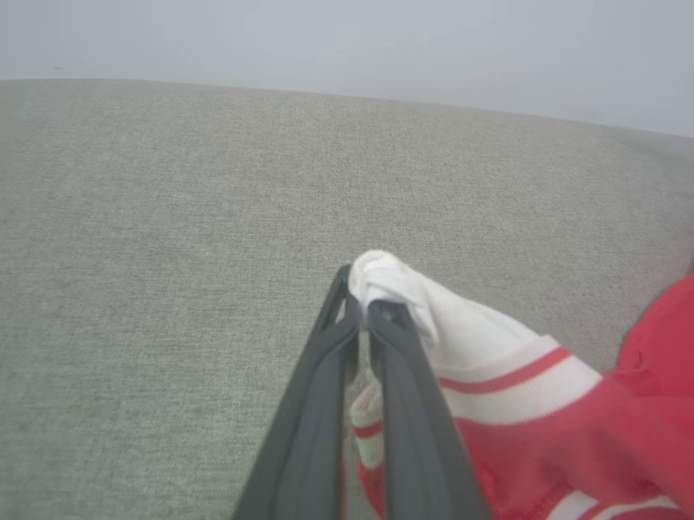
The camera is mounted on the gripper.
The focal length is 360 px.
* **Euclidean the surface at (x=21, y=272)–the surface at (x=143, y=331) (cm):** 8
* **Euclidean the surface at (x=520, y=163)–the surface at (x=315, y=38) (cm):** 36
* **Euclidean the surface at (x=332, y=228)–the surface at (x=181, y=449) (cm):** 13
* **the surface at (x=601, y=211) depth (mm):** 251
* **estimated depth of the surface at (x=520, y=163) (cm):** 29
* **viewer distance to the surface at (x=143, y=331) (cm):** 17
